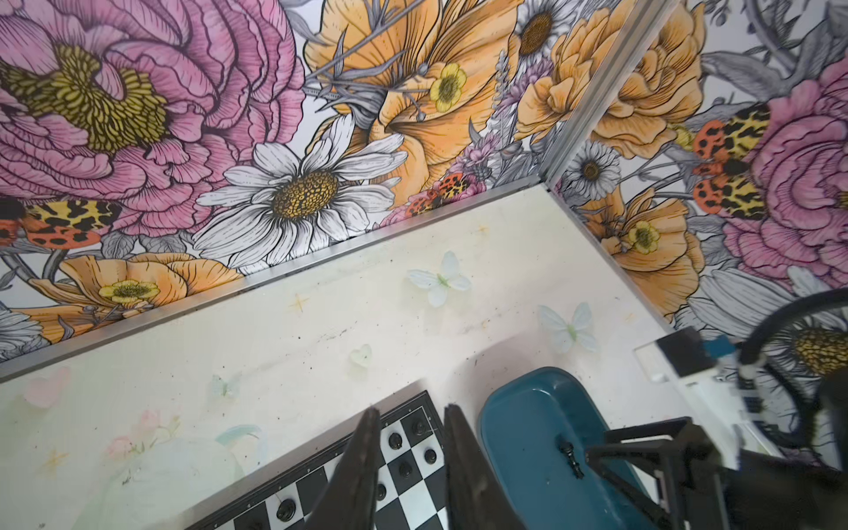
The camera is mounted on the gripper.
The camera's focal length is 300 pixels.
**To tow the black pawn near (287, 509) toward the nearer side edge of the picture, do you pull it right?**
no

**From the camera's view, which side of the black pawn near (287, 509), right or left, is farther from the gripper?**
left

